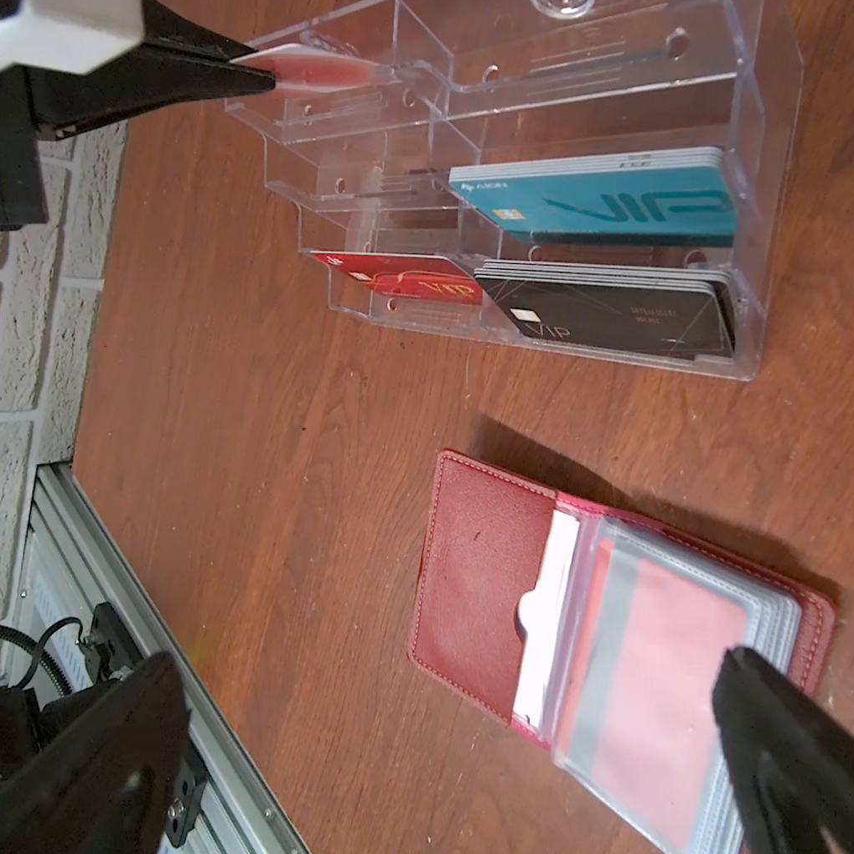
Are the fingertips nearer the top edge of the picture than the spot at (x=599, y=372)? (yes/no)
No

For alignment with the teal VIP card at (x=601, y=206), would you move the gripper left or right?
Right

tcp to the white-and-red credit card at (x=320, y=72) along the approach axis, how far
16.9 centimeters

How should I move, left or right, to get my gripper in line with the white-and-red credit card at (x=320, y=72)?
Left

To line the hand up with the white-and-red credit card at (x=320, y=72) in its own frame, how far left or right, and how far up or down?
Left 4.5 centimeters; up 8.2 centimeters

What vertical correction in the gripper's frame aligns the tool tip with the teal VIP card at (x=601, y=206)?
Up 4.7 centimeters

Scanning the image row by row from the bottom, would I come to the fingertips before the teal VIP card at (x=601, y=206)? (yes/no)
Yes

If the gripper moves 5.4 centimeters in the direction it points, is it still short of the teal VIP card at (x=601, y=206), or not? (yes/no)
Yes

